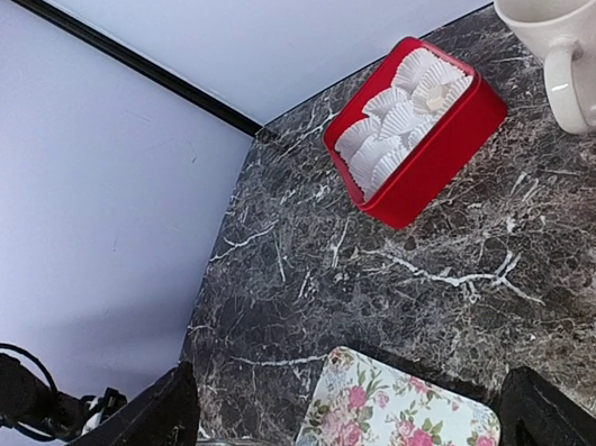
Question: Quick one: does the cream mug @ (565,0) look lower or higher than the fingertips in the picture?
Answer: Higher.

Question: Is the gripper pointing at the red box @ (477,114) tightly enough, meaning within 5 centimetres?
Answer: No.

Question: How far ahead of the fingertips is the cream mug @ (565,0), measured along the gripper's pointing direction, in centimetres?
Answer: 21.3 centimetres.

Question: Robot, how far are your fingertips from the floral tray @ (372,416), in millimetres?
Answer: 277 millimetres.

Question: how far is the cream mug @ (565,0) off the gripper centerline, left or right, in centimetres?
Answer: 16.2 centimetres to the right.

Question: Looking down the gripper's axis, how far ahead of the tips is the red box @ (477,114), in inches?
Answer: 11.3 inches.

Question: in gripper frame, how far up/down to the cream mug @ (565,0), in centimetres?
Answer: 12.2 centimetres up.

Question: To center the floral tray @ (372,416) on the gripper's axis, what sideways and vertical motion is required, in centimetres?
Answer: 2.2 centimetres to the right, then 23.7 centimetres down.

